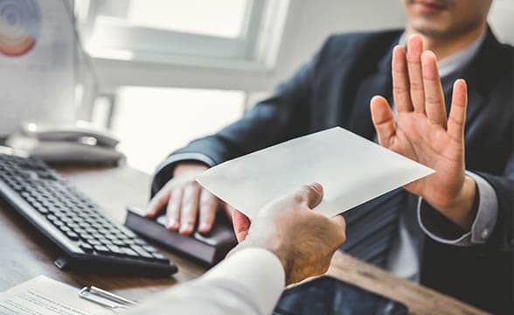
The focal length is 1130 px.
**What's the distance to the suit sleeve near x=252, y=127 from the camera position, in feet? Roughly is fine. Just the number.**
6

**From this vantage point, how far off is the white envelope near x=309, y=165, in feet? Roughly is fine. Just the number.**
4

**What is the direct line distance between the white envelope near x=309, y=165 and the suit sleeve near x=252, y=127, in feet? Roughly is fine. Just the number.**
2

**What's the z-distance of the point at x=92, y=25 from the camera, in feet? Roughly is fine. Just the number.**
6

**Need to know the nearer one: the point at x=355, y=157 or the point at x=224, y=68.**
point at x=355, y=157

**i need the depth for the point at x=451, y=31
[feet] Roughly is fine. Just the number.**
6

